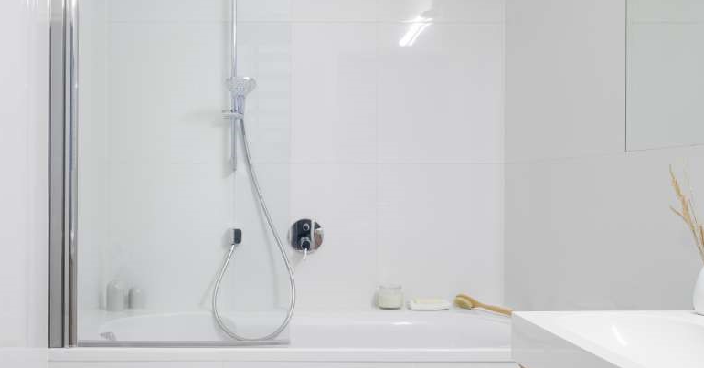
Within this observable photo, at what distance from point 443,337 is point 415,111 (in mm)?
974

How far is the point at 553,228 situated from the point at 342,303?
96 cm

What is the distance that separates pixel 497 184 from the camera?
2484 mm

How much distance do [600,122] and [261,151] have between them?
1031 millimetres

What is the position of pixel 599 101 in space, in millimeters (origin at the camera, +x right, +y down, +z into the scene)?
(749, -249, 1683)

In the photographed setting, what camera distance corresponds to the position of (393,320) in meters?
2.29

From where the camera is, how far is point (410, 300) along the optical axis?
2.42m

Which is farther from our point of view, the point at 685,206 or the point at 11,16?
the point at 11,16

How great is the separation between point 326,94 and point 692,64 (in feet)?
4.93

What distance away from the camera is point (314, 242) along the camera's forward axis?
2423 millimetres

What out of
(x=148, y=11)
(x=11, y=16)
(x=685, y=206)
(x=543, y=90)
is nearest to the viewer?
(x=685, y=206)

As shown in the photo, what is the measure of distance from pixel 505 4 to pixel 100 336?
2.08 meters

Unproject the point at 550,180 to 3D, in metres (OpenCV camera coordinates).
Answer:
(0.72, -0.01, 2.02)

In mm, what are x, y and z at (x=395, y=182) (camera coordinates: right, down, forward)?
(193, -7, 2471)

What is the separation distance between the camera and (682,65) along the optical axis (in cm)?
130

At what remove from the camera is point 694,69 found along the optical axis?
1259 mm

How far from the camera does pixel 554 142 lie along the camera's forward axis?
200 centimetres

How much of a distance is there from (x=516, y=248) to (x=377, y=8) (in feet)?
3.94

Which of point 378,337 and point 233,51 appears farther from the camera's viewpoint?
point 378,337

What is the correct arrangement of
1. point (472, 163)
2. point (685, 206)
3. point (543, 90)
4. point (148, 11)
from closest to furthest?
1. point (685, 206)
2. point (148, 11)
3. point (543, 90)
4. point (472, 163)

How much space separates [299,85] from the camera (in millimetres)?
2482

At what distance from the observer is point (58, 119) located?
65.2 inches

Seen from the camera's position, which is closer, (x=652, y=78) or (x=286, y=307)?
(x=652, y=78)
